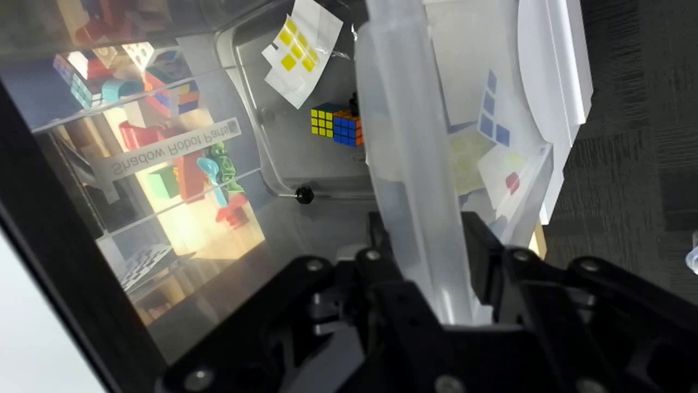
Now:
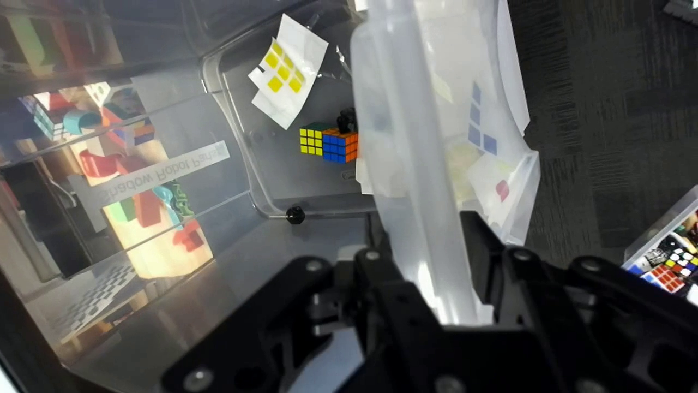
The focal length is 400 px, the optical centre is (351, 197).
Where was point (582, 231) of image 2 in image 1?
[643, 213]
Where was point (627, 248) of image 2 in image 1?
[694, 232]
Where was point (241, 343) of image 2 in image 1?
on the gripper
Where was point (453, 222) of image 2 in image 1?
moved
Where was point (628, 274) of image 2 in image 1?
on the gripper
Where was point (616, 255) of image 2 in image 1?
[681, 239]
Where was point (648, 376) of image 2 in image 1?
on the gripper
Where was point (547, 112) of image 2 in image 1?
[610, 83]
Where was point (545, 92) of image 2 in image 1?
[609, 60]
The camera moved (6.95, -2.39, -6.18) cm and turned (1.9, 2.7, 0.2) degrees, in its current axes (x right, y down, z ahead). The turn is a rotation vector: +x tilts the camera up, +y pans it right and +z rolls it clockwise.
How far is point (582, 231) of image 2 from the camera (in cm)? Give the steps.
Match in image 1: (643, 213)
Lens distortion: small
With the camera's turn undone = (643, 213) rotated by (-1.9, -2.7, -0.2) degrees = (616, 225)
Parallax in x = 616 - 582 = 34 px
Pixels from centre = 616 - 351 = 265 px
Depth = (focal length * move right - pixels from centre * move ahead) / parallax = (400 * 6.95 - 265 * (-6.18)) / 34 = (2780 - (-1637.7)) / 34 = 4417.7 / 34 = 129.9 cm
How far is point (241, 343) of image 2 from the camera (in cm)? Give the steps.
Match in image 1: it moves with the camera, so can't triangulate
Depth by eye: about 8.8 cm
